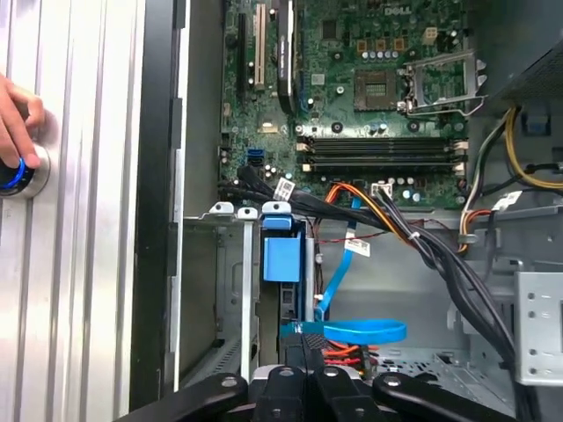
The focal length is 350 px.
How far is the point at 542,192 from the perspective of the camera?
0.952ft

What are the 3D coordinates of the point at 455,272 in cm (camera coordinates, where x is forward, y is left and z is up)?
(24.8, -12.6, -4.2)

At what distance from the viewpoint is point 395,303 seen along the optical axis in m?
0.352

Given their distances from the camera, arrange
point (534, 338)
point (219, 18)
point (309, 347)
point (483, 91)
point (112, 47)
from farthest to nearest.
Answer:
point (112, 47)
point (219, 18)
point (483, 91)
point (534, 338)
point (309, 347)

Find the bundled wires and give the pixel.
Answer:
(422, 241)

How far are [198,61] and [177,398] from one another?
0.268 m

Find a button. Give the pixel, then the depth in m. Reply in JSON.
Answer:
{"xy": [18, 174], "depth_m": 0.378}

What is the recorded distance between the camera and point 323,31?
0.360 meters

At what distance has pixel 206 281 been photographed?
0.332 meters

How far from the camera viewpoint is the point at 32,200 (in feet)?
1.334

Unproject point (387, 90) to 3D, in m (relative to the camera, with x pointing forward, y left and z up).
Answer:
(0.348, -0.108, 0.124)

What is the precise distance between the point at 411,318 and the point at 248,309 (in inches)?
8.25

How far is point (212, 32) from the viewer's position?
333 mm

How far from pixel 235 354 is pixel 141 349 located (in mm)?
115

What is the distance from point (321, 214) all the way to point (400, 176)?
0.325ft

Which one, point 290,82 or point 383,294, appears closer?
point 290,82

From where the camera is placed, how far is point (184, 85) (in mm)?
212

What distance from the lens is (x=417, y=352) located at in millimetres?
344

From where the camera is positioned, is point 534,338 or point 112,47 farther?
point 112,47
